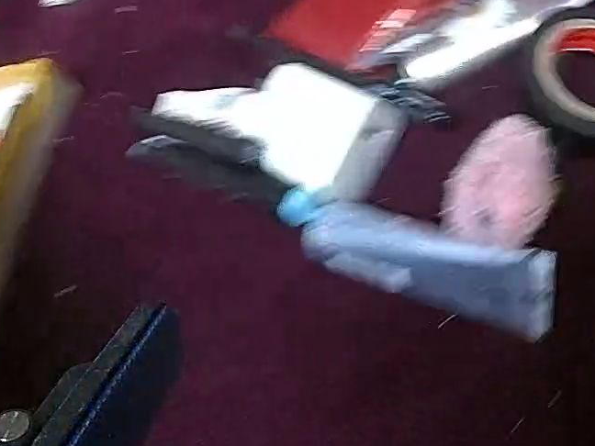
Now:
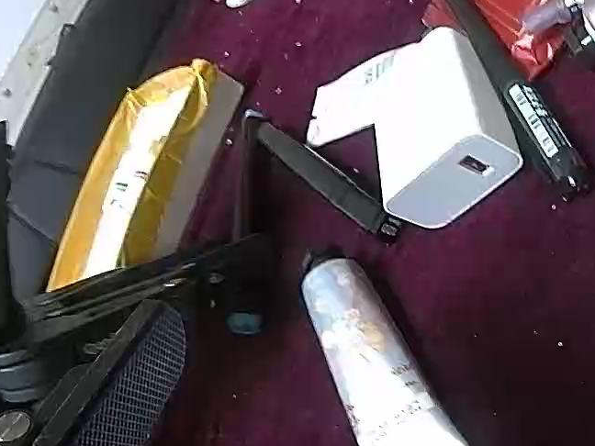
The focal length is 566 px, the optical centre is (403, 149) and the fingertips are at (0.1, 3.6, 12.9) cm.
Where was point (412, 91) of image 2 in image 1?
[299, 113]
